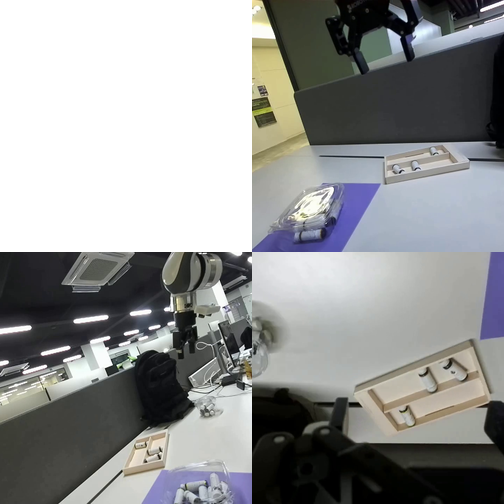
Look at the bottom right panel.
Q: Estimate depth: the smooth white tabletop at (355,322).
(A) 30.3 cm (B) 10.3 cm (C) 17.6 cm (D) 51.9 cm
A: D
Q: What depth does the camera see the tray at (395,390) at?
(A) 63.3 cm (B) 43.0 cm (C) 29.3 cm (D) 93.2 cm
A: A
